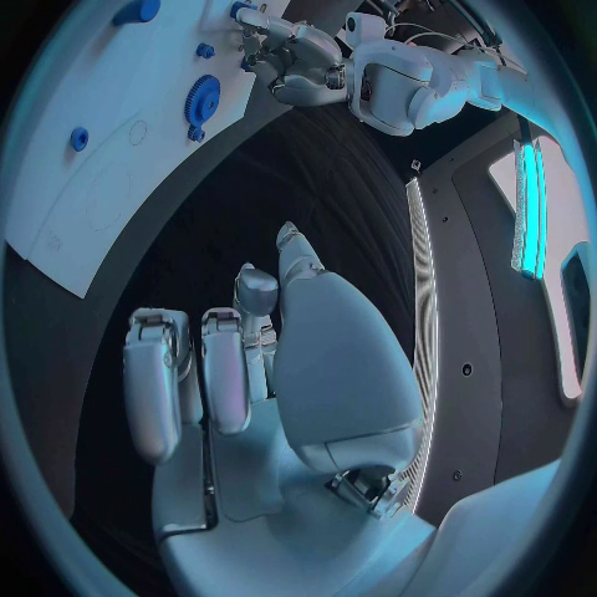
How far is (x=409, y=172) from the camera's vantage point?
2242mm

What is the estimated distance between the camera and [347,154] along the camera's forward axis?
1.22 meters

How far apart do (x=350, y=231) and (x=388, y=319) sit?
52.9 cm

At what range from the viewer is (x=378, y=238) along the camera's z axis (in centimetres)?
115.7

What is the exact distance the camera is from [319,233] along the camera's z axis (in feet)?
2.58

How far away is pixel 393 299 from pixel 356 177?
839 mm

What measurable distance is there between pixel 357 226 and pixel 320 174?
357 millimetres

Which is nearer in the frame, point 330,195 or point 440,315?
point 330,195

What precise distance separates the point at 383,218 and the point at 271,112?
1257mm

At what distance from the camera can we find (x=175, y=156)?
17.4 centimetres

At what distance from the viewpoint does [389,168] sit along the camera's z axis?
2006mm

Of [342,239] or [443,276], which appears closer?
[342,239]

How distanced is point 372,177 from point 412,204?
112.5 centimetres

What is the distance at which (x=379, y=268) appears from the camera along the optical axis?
1071mm

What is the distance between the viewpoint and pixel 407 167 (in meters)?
2.21

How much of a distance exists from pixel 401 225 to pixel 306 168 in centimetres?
131.4

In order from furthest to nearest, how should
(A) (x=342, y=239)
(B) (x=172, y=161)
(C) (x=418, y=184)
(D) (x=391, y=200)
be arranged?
(C) (x=418, y=184) → (D) (x=391, y=200) → (A) (x=342, y=239) → (B) (x=172, y=161)

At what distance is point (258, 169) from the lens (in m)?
0.62

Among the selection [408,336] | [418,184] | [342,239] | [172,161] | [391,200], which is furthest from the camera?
[418,184]

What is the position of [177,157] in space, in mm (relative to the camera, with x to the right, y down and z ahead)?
(-174, -168, 178)

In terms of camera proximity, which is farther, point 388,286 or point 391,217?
point 391,217

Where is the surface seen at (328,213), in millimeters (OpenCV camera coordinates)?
(190, -375, 865)

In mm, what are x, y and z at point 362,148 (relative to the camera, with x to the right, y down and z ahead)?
(769, -1356, 1512)
